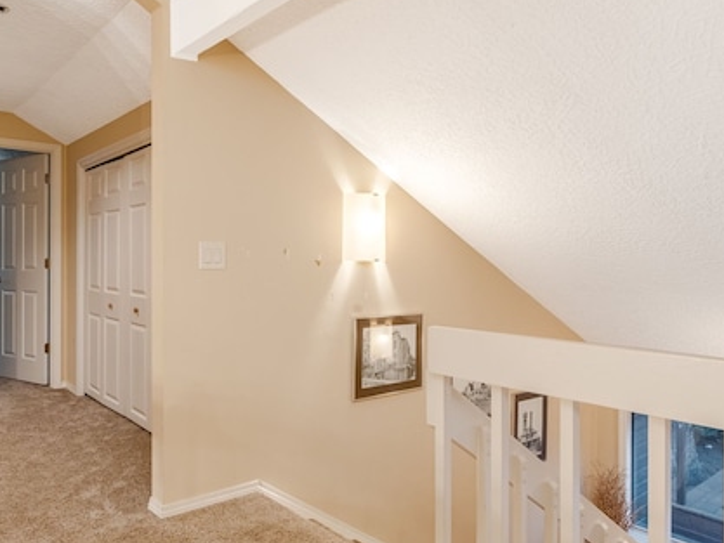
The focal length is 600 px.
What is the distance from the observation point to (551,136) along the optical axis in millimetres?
2313

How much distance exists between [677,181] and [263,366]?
1.86 meters

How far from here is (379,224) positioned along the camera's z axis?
3.17 m

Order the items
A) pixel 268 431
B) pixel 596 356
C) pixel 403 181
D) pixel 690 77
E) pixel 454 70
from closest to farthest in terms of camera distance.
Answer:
pixel 596 356, pixel 690 77, pixel 454 70, pixel 268 431, pixel 403 181

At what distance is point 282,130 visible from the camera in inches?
111

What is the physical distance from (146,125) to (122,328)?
132 centimetres

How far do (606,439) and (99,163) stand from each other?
14.8 feet

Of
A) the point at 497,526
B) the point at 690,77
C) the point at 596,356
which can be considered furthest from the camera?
the point at 690,77

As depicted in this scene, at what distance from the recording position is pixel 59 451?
3.07 metres

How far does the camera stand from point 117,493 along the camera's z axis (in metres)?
2.56

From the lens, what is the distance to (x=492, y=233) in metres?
3.32

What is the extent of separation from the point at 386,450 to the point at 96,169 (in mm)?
2833

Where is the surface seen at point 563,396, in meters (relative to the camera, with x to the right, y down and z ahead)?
(0.42, 0.26, 1.26)

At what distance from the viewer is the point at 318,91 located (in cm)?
275

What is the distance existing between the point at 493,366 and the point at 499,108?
4.04 ft

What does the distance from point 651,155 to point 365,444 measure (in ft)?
6.72

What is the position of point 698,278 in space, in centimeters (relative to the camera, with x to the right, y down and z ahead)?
(152, 3, 277)

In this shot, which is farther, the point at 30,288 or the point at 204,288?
the point at 30,288

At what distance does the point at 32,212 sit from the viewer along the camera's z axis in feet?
15.3

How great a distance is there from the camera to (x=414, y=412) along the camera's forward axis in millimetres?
3568

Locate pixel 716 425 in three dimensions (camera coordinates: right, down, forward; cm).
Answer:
(62, 27, 107)

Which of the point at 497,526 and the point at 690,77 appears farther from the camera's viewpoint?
the point at 690,77

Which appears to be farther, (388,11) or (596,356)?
(388,11)
